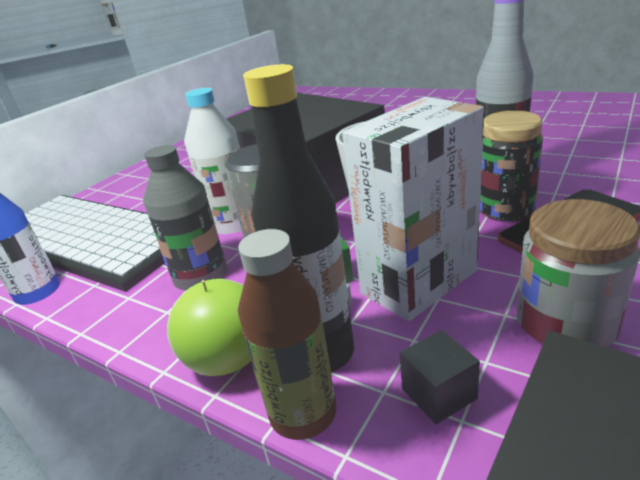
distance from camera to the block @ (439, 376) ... 32cm.
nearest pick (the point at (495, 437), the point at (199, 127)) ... The point at (495, 437).
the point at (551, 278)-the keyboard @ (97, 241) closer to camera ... The point at (551, 278).
